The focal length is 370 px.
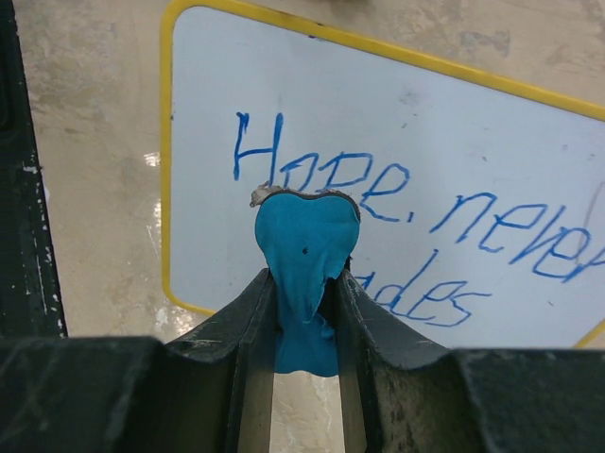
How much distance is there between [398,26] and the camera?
1.219 feet

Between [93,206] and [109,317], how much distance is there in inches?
3.71

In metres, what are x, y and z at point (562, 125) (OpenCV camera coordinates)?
(0.117, -0.050, 0.171)

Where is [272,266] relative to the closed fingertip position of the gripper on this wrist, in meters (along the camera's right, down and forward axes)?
(-0.011, -0.006, -0.022)

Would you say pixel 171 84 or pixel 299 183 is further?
pixel 299 183

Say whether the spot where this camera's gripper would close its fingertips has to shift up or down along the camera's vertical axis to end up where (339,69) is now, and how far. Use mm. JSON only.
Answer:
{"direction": "up", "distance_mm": 92}

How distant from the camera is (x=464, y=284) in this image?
0.237 meters

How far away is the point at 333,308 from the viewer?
132mm

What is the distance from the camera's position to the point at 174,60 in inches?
6.77

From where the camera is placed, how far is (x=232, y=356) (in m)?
0.067

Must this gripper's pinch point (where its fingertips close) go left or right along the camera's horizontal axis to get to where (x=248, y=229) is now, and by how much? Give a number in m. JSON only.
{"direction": "left", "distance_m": 0.037}

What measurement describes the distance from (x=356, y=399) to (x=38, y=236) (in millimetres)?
317

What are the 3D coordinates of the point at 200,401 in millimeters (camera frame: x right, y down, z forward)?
(-13, 20, 44)

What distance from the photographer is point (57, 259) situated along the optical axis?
0.300 metres

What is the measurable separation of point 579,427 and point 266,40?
0.172m

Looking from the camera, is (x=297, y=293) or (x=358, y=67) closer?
(x=297, y=293)

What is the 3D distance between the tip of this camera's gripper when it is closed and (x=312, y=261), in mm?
24

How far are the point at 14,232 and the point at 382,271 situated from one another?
29.2 centimetres

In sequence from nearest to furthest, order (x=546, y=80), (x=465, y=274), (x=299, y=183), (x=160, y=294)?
(x=299, y=183) < (x=465, y=274) < (x=160, y=294) < (x=546, y=80)

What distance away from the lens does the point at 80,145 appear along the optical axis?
31.9 cm

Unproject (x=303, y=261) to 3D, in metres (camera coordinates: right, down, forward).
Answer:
(-0.002, 0.010, 0.127)

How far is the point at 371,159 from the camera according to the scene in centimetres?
19.3

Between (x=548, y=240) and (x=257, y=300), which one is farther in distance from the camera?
(x=548, y=240)

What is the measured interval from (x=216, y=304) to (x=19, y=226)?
0.178 metres

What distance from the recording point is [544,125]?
0.172 m

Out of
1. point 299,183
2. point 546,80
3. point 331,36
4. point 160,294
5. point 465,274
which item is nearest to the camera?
point 331,36

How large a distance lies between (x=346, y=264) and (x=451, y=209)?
9.9cm
